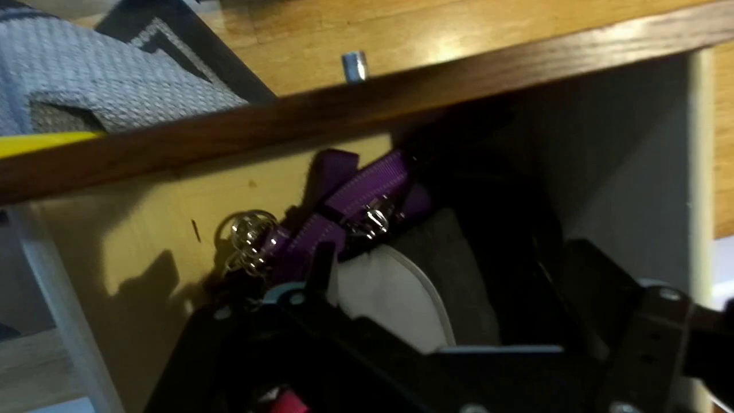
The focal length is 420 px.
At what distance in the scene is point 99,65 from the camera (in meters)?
0.838

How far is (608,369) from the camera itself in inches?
3.15

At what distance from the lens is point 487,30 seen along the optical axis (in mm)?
1086

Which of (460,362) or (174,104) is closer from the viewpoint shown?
(460,362)

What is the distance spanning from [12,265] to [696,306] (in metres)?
1.375

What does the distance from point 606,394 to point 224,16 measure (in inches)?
44.43

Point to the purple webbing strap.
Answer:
[370,183]

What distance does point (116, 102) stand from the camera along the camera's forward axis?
0.796 meters

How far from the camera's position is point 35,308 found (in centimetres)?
110.1

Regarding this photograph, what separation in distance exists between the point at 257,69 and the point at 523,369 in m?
1.073

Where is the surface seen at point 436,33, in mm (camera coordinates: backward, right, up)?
(-1073, 172, 448)

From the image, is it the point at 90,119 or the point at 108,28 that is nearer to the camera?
the point at 90,119

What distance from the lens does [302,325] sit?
10.5 cm

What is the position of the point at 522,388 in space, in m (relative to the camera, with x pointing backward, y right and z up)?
(-0.085, 0.031, -0.036)

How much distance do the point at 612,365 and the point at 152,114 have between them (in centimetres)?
91.6

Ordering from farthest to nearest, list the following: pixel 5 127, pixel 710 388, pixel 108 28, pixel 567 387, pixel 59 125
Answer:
pixel 108 28 > pixel 5 127 > pixel 59 125 > pixel 710 388 > pixel 567 387

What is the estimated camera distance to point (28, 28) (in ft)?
2.791

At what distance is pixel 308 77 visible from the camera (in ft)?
3.484
